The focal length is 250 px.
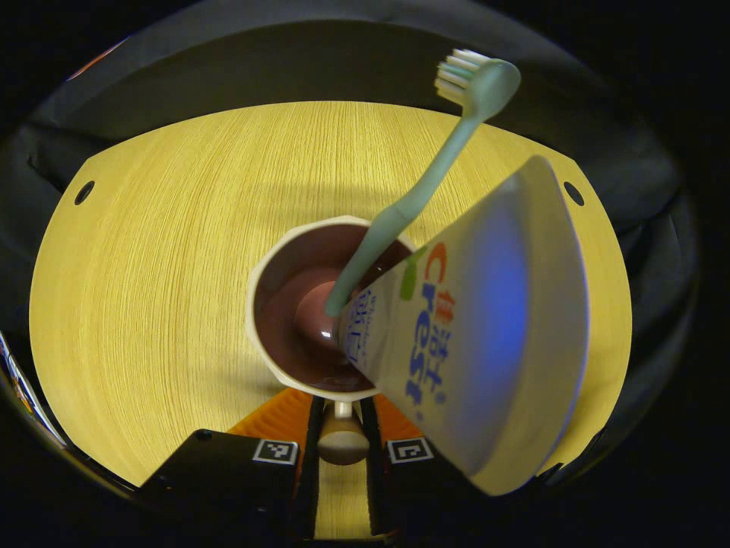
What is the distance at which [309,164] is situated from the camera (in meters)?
0.314

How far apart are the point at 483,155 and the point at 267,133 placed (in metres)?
0.393

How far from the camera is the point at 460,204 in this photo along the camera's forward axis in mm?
315

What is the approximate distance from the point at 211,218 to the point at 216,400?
10.23 inches

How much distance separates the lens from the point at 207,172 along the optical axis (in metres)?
0.291

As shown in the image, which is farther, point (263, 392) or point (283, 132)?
point (283, 132)

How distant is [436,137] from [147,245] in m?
0.515

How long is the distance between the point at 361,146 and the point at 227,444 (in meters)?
0.410

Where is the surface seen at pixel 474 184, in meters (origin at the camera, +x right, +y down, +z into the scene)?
(0.178, -0.162, 0.338)

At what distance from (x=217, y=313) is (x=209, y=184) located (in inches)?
8.63

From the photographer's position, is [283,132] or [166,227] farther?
[283,132]

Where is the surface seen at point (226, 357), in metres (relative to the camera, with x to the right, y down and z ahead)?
(-0.148, 0.103, 0.219)

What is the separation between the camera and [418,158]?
337mm

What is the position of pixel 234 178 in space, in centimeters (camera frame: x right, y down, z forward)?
(-18.5, -16.0, 29.2)

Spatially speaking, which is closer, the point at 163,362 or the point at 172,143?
the point at 163,362

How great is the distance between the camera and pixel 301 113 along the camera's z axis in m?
0.343

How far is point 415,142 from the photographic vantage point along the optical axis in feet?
1.150

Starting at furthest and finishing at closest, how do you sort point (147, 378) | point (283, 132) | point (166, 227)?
point (283, 132) > point (166, 227) > point (147, 378)

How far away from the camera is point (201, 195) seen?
0.277 metres

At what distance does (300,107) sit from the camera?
0.348m

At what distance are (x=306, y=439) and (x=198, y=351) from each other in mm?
222

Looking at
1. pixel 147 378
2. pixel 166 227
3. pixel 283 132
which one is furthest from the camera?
pixel 283 132

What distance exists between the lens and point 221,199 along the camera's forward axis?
27.8cm
